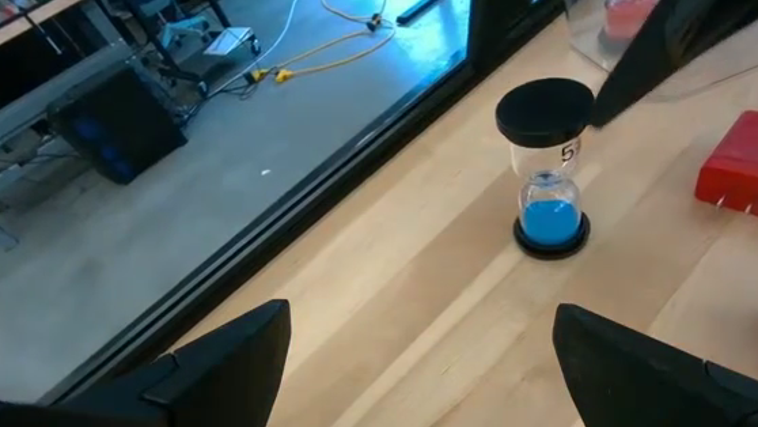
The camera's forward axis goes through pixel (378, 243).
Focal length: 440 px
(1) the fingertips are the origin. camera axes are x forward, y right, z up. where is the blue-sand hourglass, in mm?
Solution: (104, 70, 84)
